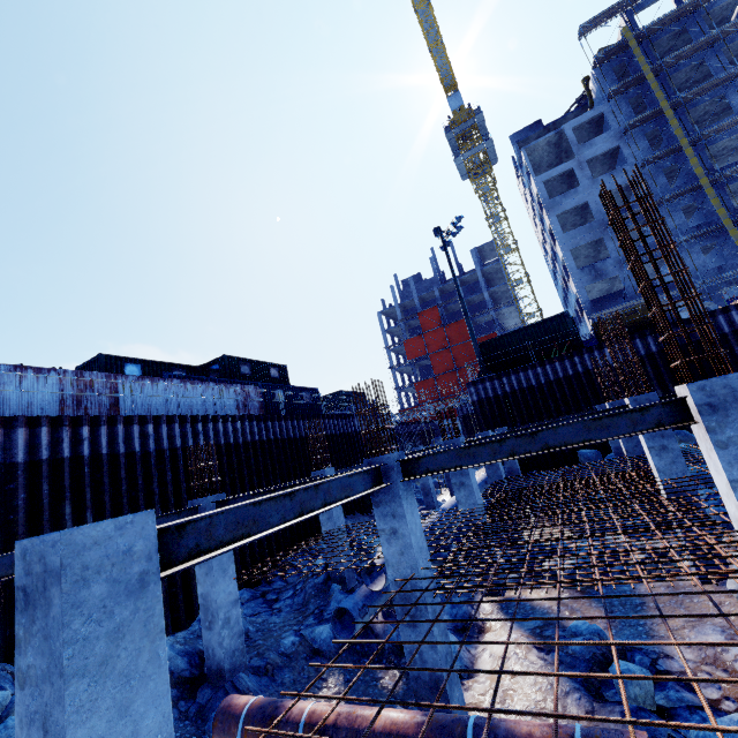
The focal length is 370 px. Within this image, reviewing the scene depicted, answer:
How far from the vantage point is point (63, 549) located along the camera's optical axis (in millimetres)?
2275

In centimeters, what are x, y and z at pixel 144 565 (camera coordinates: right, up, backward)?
(-160, -140, -264)

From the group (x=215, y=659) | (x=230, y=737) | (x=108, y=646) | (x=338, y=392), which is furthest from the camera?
(x=338, y=392)

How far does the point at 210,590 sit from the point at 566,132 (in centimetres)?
4720

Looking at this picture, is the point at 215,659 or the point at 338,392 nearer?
the point at 215,659

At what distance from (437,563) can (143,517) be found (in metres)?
12.9

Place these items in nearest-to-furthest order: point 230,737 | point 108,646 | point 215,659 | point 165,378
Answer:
point 108,646
point 230,737
point 215,659
point 165,378

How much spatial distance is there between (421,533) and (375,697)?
444 cm

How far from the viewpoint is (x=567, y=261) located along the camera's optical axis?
35.9 meters

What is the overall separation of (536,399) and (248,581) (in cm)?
1747

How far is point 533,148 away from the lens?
129 ft

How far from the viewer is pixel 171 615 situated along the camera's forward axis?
38.7 ft

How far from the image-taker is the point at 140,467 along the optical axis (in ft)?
40.1

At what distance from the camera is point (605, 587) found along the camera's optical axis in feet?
30.1

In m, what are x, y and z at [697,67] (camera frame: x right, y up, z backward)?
(30.23, 27.78, -34.00)

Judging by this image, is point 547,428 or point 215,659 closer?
point 547,428

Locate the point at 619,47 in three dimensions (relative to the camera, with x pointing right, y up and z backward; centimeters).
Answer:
(2375, 3041, -3494)

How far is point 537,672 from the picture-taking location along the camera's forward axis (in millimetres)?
3027

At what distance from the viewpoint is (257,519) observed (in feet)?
13.1

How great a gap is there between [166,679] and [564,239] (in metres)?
42.3

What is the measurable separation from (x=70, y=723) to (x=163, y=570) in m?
0.99

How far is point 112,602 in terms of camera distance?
7.89ft

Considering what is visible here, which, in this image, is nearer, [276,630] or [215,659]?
[215,659]
